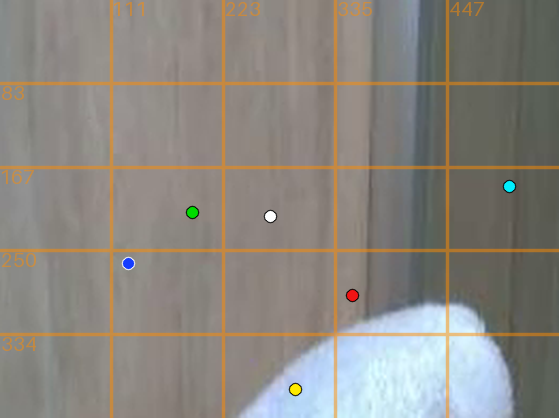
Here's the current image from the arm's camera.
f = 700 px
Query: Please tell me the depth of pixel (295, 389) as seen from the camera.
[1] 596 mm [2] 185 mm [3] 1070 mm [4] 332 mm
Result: 2
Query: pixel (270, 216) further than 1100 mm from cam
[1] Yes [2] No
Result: 2
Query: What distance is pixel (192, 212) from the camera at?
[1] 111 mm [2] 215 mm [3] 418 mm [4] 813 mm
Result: 3
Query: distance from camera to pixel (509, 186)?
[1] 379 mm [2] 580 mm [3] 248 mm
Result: 2
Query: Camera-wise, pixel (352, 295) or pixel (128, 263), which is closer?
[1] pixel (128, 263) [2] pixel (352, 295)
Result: 1
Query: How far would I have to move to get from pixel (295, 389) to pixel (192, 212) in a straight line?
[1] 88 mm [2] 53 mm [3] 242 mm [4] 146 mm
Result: 3
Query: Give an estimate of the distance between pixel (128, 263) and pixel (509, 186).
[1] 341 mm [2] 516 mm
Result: 1
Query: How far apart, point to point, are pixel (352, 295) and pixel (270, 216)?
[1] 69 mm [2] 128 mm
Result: 2
